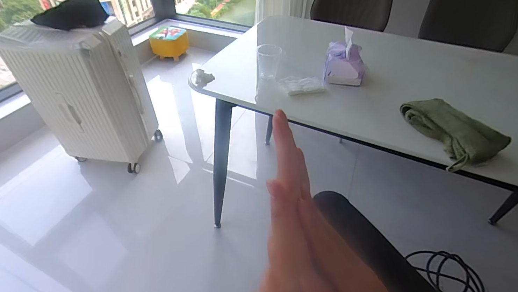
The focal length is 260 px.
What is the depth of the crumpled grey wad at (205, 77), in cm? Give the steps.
Edge pixels: (195, 77), (215, 77)
Actual size ~ 5.5 cm
Apparent size = 215 - 195 = 20 px
Distance from the camera = focal length * actual size / apparent size = 260 * 5.5 / 20 = 71.5 cm
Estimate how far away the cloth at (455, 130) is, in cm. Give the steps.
Edge pixels: (400, 105), (493, 157)
Actual size ~ 22.9 cm
Apparent size = sqrt((493 - 400)**2 + (157 - 105)**2) = 107 px
Distance from the camera = focal length * actual size / apparent size = 260 * 22.9 / 107 = 55.6 cm
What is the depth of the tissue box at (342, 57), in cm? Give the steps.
Edge pixels: (345, 27), (345, 85)
Actual size ~ 16.2 cm
Apparent size = 85 - 27 = 58 px
Distance from the camera = focal length * actual size / apparent size = 260 * 16.2 / 58 = 72.6 cm
